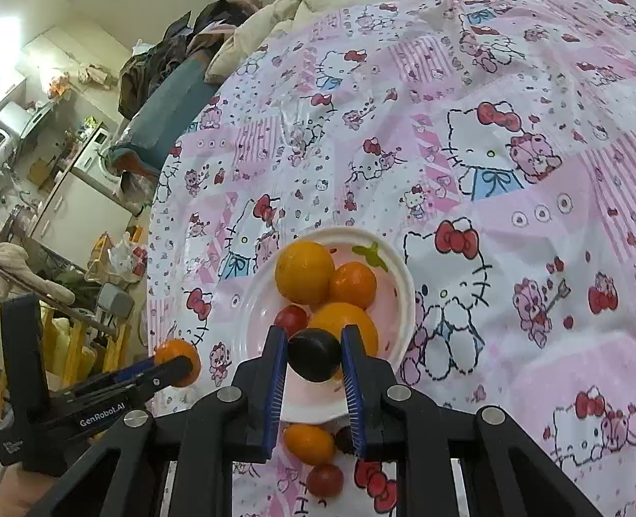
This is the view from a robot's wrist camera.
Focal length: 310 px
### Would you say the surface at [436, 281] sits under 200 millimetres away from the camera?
No.

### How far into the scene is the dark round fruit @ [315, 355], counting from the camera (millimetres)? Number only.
117

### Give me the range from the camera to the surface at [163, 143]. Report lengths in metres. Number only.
0.542

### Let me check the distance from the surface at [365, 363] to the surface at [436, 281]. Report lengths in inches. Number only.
7.0

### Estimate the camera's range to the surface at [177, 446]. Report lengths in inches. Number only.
2.4

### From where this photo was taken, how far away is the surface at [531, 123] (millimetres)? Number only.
242

